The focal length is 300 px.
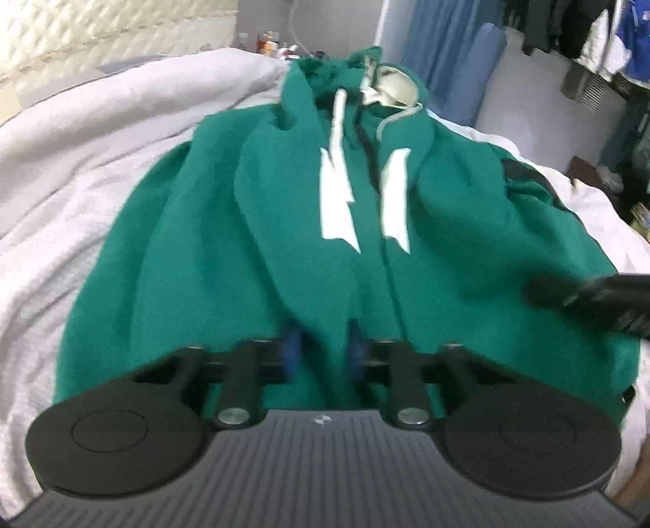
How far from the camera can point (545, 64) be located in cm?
135.6

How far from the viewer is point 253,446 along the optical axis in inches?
2.16

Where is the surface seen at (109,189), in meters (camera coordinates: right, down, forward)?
(-0.222, -0.067, 0.251)

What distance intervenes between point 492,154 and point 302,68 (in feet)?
1.098

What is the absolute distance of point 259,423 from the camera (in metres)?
0.061

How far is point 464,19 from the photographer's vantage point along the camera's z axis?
137.4cm

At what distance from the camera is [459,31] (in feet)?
4.740

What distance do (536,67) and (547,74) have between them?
9.5 cm

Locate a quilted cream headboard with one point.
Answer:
(101,32)

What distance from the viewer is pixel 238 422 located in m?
0.061

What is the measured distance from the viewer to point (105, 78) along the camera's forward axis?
0.300 meters

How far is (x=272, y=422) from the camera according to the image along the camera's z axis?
2.44 inches

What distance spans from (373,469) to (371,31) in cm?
142.1

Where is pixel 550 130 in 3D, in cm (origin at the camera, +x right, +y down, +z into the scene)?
(166.4, -91.8, 165.5)

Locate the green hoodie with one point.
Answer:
(211, 243)

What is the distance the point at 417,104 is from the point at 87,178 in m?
0.481

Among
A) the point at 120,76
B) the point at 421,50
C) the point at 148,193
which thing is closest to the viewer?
the point at 148,193

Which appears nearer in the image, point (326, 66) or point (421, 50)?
point (326, 66)

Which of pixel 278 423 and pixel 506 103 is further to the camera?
pixel 506 103
